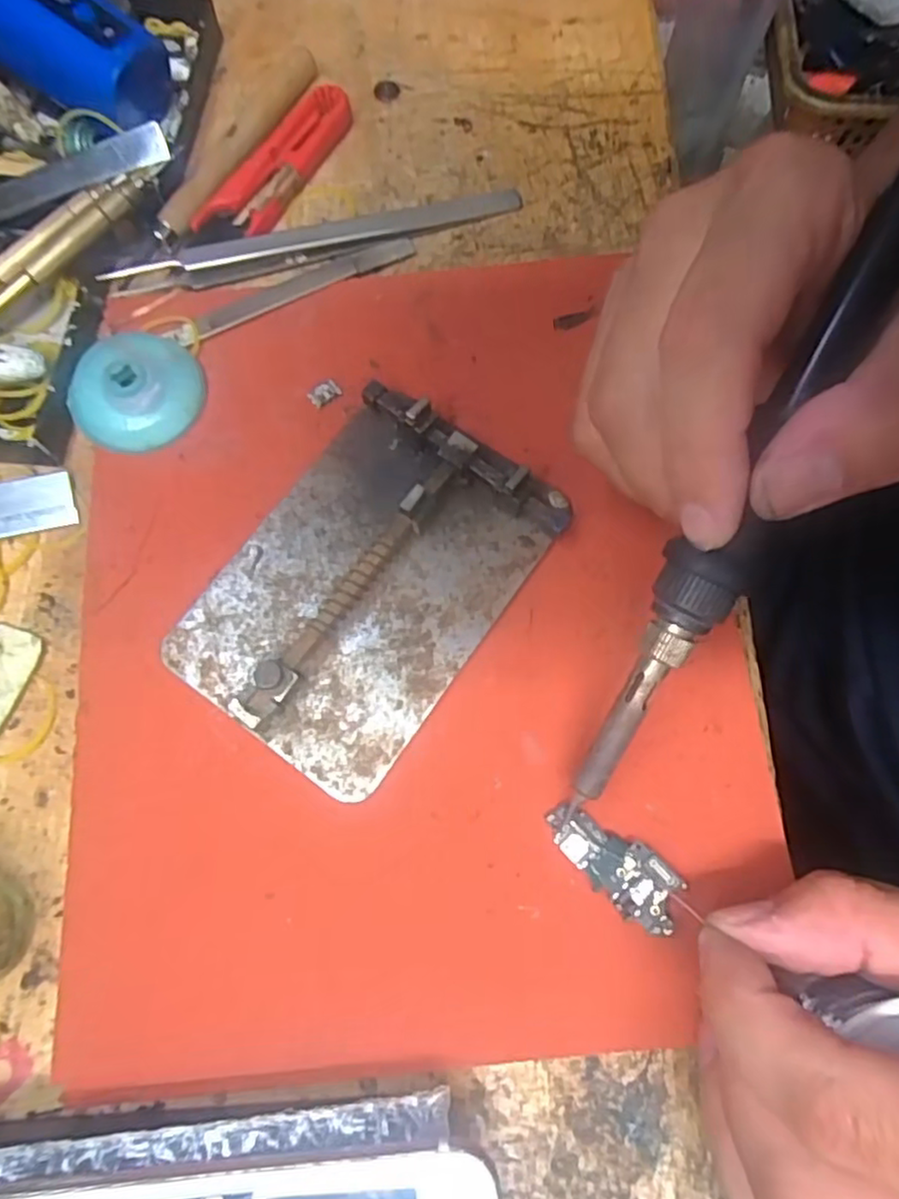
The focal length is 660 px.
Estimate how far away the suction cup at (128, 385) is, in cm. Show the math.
Edge pixels: (67, 392), (206, 392)
True size: about 4.7 cm
Size in pixels = 206 - 67 = 139 px
Distance = focal length * true size / size in pixels = 660 * 4.7 / 139 = 22.3 cm
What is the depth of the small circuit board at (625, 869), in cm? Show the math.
Edge pixels: (549, 813), (674, 931)
True size: about 4.8 cm
Size in pixels = sqrt((674 - 549)^2 + (931 - 813)^2) = 172 px
Distance = focal length * true size / size in pixels = 660 * 4.8 / 172 = 18.4 cm
